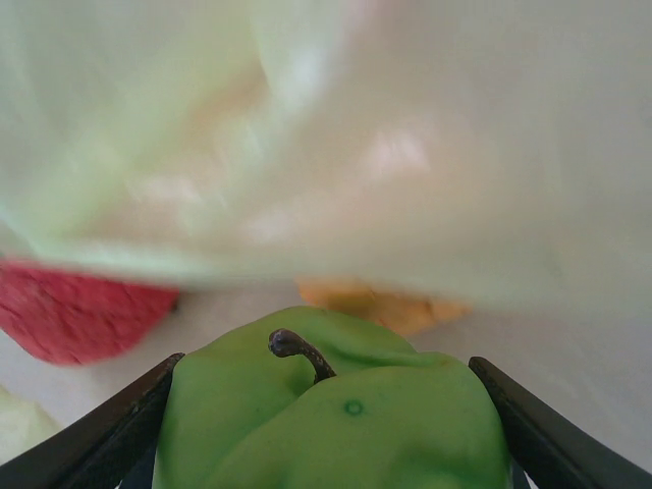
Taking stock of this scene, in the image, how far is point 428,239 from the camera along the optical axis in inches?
6.00

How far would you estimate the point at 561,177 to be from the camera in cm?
14.3

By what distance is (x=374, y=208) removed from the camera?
15.9cm

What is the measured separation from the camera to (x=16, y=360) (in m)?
0.202

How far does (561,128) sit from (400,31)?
0.076m

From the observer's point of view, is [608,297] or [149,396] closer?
[149,396]

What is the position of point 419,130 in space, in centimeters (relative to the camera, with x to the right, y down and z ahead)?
(3.8, -4.4, 15.9)

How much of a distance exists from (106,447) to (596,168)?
0.163 metres

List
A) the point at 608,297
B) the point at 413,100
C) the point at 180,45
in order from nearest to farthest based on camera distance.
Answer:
the point at 608,297 → the point at 413,100 → the point at 180,45

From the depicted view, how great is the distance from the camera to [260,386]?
0.243 feet

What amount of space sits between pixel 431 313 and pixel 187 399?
3.35 inches

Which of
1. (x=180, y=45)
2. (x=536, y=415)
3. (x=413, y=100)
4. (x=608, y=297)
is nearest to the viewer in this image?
(x=536, y=415)

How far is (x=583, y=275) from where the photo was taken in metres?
0.136

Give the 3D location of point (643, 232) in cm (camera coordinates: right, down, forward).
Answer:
(10.7, -0.3, 13.3)

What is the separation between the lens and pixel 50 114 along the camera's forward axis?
0.221 metres

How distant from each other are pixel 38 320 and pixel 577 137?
217 millimetres

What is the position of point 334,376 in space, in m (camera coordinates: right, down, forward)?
(0.002, 0.026, 0.078)

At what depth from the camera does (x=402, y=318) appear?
132mm

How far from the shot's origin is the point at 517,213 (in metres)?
0.146

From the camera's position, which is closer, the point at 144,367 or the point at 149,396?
the point at 149,396

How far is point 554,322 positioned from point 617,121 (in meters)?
0.075

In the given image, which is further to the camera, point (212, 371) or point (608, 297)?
point (608, 297)

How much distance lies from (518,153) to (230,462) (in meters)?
0.140
